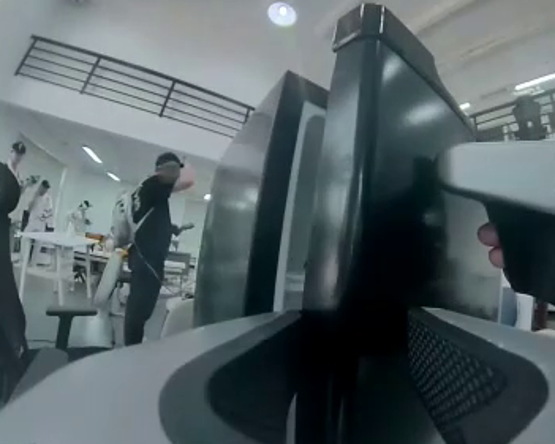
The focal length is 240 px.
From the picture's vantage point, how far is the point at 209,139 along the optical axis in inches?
177.91

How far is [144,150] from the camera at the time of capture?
450.8 centimetres

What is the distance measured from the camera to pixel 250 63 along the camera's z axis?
4.839 metres

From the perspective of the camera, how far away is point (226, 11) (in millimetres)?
4470

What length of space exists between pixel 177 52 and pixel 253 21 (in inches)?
78.32

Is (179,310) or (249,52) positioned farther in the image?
(249,52)

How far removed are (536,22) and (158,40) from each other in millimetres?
8423

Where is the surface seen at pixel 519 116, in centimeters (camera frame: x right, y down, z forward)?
(399.7, -177.7, 241.2)

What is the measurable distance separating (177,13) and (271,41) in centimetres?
220.8

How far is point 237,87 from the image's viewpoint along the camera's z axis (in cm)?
479.7

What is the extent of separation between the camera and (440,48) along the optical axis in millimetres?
4170

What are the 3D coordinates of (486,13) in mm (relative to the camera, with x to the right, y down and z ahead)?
(4255, -4711, 2695)

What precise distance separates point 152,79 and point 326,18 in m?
4.185

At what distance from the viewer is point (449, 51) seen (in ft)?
13.527

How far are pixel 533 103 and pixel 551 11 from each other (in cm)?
299.8

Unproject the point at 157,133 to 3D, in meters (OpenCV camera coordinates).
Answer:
(-2.210, -1.485, 4.174)

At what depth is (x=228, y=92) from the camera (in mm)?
4737

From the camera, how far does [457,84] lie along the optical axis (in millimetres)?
4970

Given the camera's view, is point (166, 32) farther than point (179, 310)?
Yes

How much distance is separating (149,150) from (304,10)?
4.691 metres
